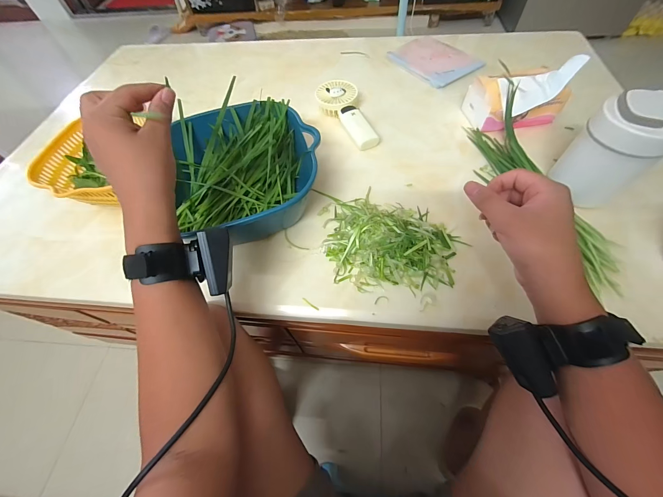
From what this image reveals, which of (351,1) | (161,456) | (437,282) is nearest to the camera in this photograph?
(161,456)

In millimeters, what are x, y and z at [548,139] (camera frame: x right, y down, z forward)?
(392, -196, 503)

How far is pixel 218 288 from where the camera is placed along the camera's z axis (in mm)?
282

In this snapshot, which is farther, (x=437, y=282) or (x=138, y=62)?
(x=138, y=62)

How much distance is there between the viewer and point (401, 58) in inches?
25.84

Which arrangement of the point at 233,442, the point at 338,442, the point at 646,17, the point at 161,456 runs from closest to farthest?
the point at 161,456, the point at 233,442, the point at 338,442, the point at 646,17

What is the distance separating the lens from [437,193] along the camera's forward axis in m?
0.45

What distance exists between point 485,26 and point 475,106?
137.0cm

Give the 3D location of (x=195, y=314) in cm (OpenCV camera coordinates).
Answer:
(-12.5, 6.1, 25.6)

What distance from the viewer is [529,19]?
1.24 metres

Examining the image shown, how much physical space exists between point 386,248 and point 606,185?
327 mm

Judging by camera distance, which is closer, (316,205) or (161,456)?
(161,456)

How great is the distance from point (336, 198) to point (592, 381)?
0.36 meters

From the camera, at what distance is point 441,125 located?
0.54 metres

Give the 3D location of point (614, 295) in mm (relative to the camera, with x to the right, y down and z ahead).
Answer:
(354, 58, 349)

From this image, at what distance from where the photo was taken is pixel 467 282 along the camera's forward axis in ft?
1.24

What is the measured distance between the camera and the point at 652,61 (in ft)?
3.88

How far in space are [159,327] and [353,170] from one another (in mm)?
369

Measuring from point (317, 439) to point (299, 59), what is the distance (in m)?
0.94

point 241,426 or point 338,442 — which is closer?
point 241,426

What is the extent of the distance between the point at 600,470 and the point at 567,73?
51.3 cm

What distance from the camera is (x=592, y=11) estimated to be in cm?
117.6

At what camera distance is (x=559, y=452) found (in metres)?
0.27
